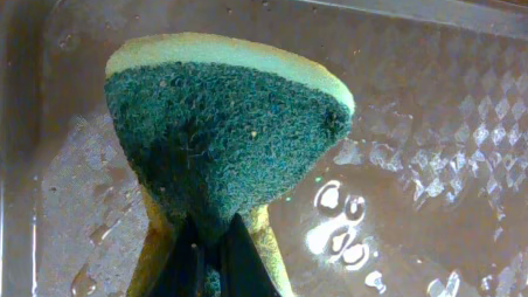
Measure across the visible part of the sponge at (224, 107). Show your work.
True size ≈ 4.4 cm
Opposite edges: (189, 214), (247, 41)
Size in the image = √((247 − 189)² + (214 − 41)²) = 182 px
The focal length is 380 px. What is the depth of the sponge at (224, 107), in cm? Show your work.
Distance = focal length × true size ÷ size in the image = 380 × 4.4 ÷ 182 = 9.2 cm
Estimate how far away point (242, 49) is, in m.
0.092
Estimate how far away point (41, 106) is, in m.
0.148
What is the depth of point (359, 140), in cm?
21.0
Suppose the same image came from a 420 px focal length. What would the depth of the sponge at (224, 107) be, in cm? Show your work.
Distance = focal length × true size ÷ size in the image = 420 × 4.4 ÷ 182 = 10.2 cm
